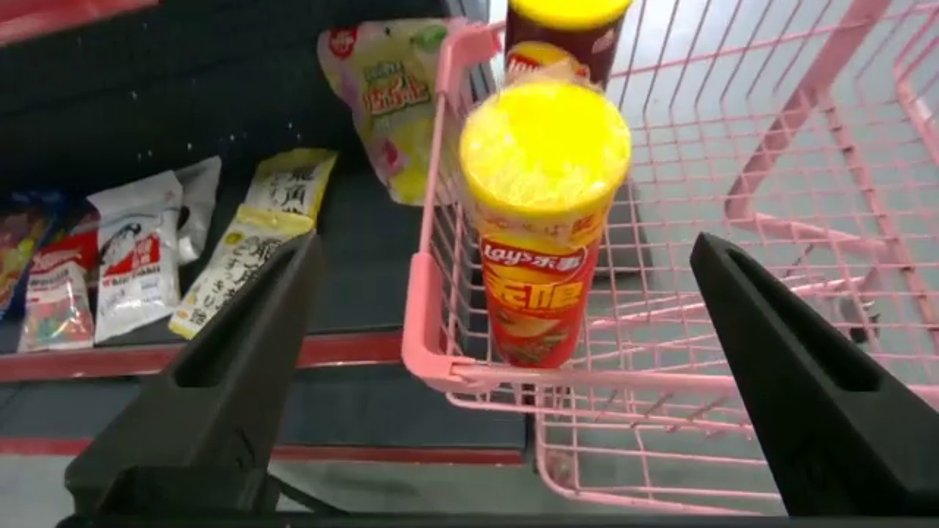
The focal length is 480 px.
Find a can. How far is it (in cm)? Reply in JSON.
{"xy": [559, 30], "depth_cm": 25.3}
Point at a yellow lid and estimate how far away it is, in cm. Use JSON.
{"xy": [546, 145], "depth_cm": 18.4}
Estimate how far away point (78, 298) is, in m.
0.649
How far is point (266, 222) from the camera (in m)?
0.630
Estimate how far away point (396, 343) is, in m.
0.530
